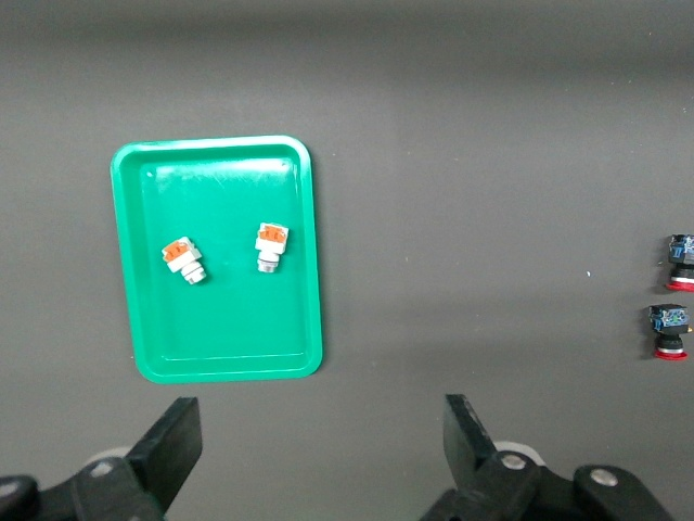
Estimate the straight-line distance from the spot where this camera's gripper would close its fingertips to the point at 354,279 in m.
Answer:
0.439

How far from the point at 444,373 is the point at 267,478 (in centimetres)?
31.7

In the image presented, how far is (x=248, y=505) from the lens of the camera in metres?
0.654

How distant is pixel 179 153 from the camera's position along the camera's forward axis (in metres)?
0.560

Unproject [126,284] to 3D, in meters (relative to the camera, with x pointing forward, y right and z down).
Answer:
(0.571, -0.306, 0.027)

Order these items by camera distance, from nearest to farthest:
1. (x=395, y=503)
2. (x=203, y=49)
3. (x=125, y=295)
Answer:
(x=203, y=49) < (x=125, y=295) < (x=395, y=503)

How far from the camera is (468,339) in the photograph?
61.4 cm

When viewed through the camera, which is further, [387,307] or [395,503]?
[395,503]

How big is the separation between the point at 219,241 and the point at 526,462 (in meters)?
0.545

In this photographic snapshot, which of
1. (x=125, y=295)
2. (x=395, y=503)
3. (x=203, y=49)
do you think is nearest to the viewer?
(x=203, y=49)

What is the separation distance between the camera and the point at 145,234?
586mm

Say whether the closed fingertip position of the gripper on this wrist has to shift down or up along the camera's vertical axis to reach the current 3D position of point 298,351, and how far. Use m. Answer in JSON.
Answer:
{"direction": "down", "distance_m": 0.063}

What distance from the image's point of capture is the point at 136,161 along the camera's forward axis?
1.842 ft

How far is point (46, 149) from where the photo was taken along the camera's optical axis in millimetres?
573

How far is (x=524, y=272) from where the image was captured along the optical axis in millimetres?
600

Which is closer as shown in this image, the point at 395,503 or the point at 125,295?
the point at 125,295

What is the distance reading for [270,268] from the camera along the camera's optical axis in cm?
57.5

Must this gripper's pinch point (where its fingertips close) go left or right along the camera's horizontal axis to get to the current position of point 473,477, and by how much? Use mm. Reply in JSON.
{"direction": "right", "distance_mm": 41}

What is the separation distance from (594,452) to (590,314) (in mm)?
220

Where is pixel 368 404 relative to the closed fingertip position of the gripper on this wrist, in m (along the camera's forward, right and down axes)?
(0.465, 0.037, 0.146)

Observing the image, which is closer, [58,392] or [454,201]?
[454,201]

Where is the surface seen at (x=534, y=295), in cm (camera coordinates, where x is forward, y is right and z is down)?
(60.5, 26.5, 4.4)

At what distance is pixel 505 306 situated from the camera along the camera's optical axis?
607mm

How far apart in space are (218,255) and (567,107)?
0.522 metres

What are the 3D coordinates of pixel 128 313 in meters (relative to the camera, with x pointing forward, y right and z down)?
(0.608, -0.323, 0.070)

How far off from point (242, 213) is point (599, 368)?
569 millimetres

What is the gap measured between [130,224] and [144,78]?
0.643ft
